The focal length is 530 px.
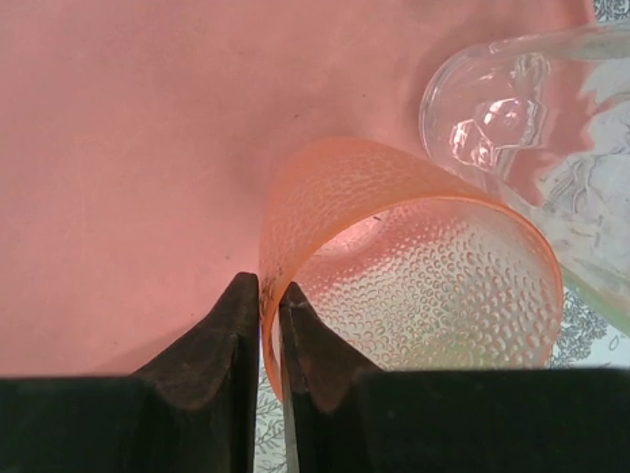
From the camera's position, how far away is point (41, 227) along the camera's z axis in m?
0.213

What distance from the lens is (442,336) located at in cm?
16.5

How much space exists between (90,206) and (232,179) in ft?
0.200

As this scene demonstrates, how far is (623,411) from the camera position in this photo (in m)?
0.034

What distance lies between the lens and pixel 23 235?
21.3 cm

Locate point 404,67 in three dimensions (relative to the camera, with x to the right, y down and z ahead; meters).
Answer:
(0.036, -0.070, 0.220)

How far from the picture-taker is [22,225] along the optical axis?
21.2cm

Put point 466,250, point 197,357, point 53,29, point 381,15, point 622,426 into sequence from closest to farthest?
point 622,426, point 197,357, point 466,250, point 53,29, point 381,15

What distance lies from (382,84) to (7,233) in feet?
0.555

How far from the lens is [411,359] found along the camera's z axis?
163 millimetres

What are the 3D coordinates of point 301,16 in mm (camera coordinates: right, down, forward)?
(-5, -86, 205)

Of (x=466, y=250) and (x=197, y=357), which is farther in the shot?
(x=466, y=250)

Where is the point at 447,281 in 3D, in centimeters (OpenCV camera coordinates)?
(4.1, 1.4, 17.0)

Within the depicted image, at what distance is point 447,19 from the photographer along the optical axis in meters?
0.217

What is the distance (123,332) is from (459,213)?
160 mm

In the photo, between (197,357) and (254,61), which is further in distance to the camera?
(254,61)

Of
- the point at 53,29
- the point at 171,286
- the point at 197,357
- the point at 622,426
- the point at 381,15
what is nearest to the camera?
the point at 622,426

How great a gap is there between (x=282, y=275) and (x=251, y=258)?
0.362ft

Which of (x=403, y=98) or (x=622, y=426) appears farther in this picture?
(x=403, y=98)

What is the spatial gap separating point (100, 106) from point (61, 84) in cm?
1.7

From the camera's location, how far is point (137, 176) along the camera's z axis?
8.43 inches

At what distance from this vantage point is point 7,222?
8.26 inches

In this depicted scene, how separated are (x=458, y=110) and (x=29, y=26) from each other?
17.4cm
